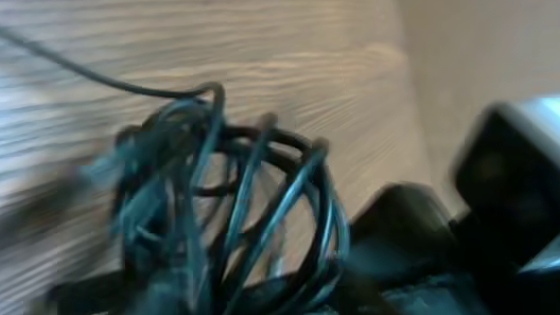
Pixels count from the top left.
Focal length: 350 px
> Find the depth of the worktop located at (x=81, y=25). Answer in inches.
7.8in.
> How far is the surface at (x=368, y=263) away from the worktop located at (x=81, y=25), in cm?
20.4cm.
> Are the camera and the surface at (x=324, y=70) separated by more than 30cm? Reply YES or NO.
YES.
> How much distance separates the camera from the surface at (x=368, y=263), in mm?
131mm.
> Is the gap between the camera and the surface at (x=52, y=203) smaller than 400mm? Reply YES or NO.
YES.
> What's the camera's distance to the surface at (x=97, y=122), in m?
0.201m.
